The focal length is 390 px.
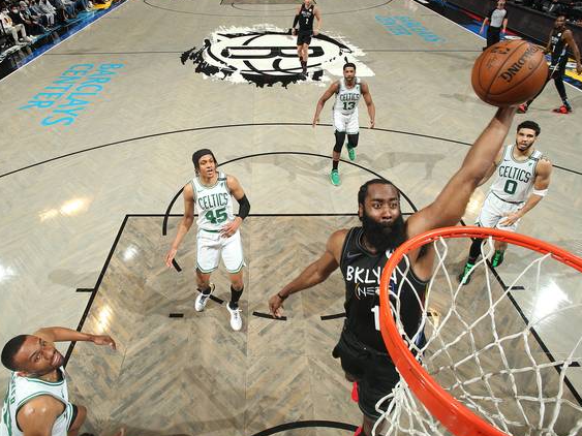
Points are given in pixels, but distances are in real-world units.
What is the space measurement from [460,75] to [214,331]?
9218 millimetres

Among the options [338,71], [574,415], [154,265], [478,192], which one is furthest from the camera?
[338,71]

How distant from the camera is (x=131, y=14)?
52.6ft

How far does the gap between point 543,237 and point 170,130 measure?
256 inches

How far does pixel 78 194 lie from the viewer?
5.92 meters

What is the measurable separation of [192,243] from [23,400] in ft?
9.12

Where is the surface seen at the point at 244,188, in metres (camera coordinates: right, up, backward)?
(-0.71, 0.45, -5.93)

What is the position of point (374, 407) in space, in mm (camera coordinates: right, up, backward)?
(569, -1290, -2683)

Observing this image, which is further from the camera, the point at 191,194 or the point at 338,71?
the point at 338,71

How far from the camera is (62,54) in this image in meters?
11.8

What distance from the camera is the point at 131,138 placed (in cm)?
733

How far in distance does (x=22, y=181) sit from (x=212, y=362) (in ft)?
15.6

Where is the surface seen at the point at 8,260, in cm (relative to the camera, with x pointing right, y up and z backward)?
(-349, -53, -483)

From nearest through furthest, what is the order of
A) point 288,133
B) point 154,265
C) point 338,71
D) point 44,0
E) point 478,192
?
point 154,265 → point 478,192 → point 288,133 → point 338,71 → point 44,0

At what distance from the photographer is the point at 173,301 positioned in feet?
14.0

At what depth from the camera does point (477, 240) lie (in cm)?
430

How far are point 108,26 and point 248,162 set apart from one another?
11845 mm

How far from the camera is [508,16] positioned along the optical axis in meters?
14.6

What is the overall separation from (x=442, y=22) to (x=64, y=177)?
14.6 meters

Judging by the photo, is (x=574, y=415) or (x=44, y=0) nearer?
(x=574, y=415)

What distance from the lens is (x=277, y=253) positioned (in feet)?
15.8

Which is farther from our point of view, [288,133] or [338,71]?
[338,71]

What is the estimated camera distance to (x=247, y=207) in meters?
3.77
